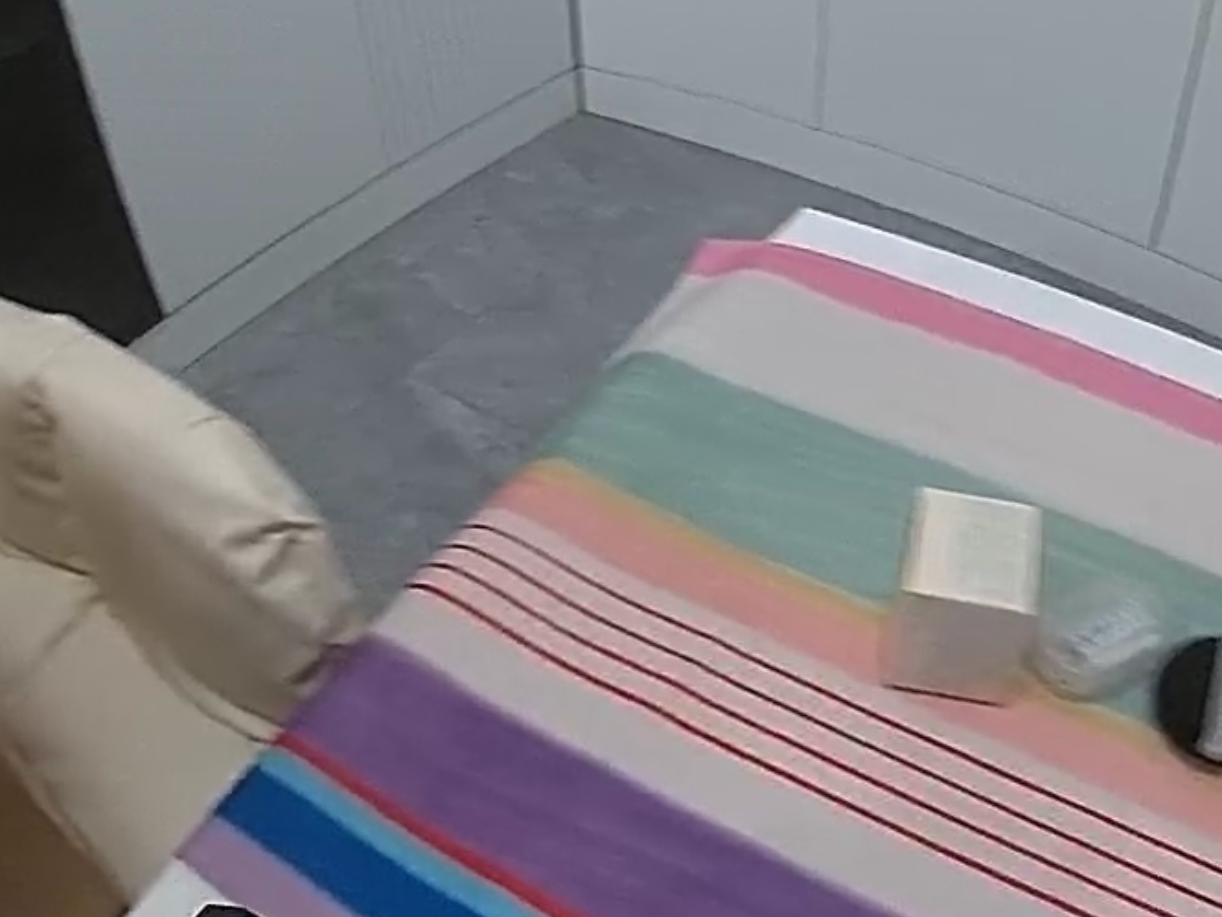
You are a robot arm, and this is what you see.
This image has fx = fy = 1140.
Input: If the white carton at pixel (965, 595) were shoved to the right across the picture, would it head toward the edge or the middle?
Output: the edge
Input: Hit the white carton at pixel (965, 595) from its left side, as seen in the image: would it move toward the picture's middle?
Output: no
